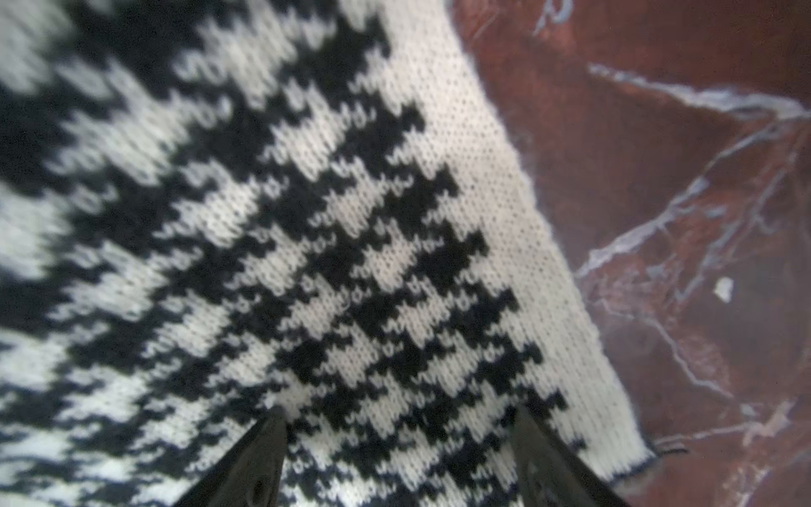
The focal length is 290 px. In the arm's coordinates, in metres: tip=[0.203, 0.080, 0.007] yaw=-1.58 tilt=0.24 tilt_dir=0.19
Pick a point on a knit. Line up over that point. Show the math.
Knit: at (274, 231)
Spot straight below the gripper: (398, 418)
Error right in the picture: about -0.034 m
Error up in the picture: about 0.059 m
Picture right, in the arm's axes = (cos(yaw), sin(yaw)) = (cos(-1.58), sin(-1.58)) = (-0.009, -1.000)
Picture up, in the arm's axes = (-sin(yaw), cos(yaw)) = (1.000, -0.009)
Move = error right * picture right + error up * picture up = -0.034 * (-0.009, -1.000) + 0.059 * (1.000, -0.009) = (0.059, 0.033) m
New position = tip + move = (0.203, 0.080) + (0.059, 0.033) = (0.262, 0.113) m
Distance to move = sqrt(0.059^2 + 0.033^2) = 0.068 m
Lined up before moving (within 0.02 m)? 0.068 >= 0.02, so no
